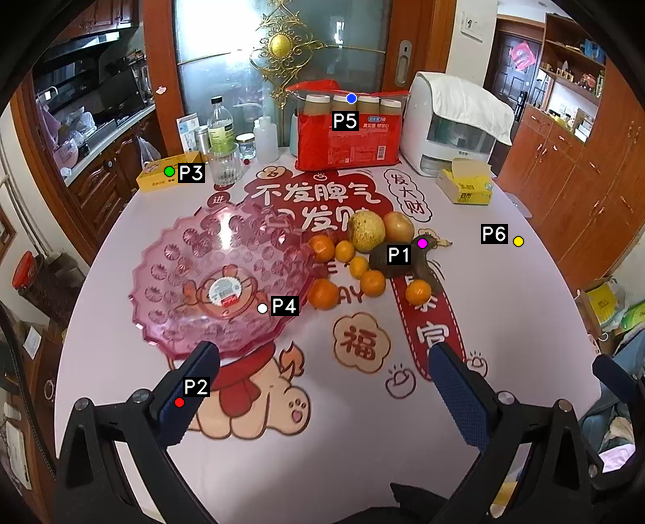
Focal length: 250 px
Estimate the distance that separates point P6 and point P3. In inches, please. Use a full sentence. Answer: The distance separating point P6 and point P3 is roughly 37.0 in.
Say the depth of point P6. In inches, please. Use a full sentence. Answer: The camera sees point P6 at a depth of 19.5 in.
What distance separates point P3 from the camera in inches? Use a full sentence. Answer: Looking through the camera, point P3 is about 21.0 in away.
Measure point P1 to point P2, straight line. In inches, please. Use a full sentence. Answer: distance from point P1 to point P2 is roughly 17.0 in
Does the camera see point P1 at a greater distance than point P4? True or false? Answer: true
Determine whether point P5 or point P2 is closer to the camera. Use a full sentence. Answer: Between point P2 and point P5, the nearer to the camera turns out to be point P2.
